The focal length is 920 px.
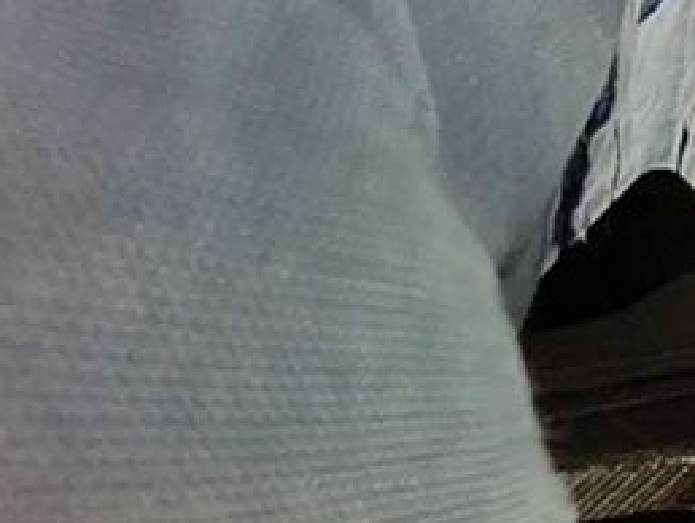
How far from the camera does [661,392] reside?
100 mm

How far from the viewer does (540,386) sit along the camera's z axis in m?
0.092

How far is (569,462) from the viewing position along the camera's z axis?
8.5 cm

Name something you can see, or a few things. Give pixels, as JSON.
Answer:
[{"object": "clothing", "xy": [79, 109]}]

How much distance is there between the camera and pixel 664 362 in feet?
0.345

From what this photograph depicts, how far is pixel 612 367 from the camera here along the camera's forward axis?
100 millimetres

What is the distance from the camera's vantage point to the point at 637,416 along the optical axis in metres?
0.095

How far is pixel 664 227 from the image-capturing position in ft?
0.507
